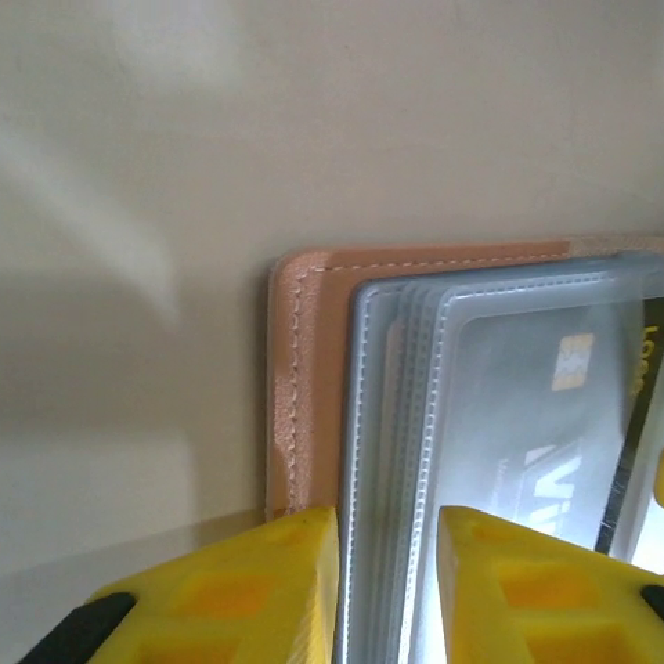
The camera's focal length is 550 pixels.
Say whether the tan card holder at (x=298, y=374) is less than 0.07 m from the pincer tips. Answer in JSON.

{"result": true}

